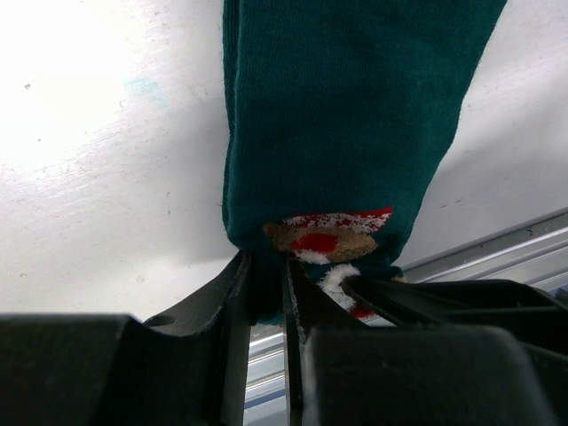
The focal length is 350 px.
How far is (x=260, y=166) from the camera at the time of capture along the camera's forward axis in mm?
111

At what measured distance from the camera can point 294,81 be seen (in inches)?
3.87

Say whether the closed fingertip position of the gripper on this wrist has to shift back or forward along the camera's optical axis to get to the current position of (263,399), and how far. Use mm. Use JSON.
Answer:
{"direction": "forward", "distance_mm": 80}

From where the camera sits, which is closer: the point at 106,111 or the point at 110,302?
the point at 106,111

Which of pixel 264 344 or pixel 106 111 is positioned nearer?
pixel 106 111

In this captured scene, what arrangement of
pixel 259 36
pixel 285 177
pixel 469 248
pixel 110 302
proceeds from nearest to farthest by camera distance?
pixel 259 36, pixel 285 177, pixel 110 302, pixel 469 248

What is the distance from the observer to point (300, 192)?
0.119 metres

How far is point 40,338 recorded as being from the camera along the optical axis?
3.3 cm

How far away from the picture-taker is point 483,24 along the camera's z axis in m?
0.107

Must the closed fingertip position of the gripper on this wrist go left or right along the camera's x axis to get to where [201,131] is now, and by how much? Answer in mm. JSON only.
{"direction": "left", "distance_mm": 21}

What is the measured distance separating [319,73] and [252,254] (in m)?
0.072

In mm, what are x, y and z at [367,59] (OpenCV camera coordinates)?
(24, -45, 99)

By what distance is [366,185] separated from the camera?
122 mm

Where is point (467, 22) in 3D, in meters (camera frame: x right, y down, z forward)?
(0.056, -0.058, 0.104)

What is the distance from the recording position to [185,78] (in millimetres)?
104

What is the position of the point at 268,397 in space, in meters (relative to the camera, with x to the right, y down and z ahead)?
(-0.009, 0.120, 0.228)

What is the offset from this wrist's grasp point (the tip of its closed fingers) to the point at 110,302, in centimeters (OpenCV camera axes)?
(-7.1, 2.1, 0.4)

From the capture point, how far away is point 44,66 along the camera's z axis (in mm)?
94

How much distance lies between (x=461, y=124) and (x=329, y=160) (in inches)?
2.47

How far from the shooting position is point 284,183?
116mm

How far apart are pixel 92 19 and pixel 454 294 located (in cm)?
16.3

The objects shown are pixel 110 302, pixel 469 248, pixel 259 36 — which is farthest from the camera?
pixel 469 248

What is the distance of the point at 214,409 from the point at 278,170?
0.069 metres

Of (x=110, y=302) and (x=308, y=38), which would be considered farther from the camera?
(x=110, y=302)

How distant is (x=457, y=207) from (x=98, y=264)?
162mm

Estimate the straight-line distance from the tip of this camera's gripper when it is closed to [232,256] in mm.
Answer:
17

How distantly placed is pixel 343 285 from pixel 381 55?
0.294 feet
